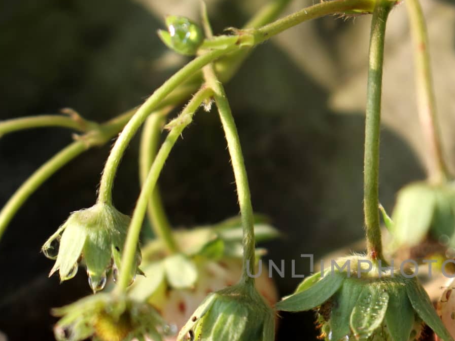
So is the green stalk at <16, 205> further from the camera than 11cm, would you say?
Answer: Yes.
Which of the hairy stem at <238, 174> and point <2, 168> is at the greater distance from the camera?
Answer: point <2, 168>
what is distance of point <48, 58> to the camera
In centimeters, please.
Answer: 23.3
What's the distance to point <399, 315> from the camera position, in centimeters?
Answer: 16.1
Quick one: depth of point <300, 120>, in centimeters?
Answer: 23.2
Estimate the true distance between point <300, 120> and point <399, 315>. In centimeters, please.
Answer: 8.3
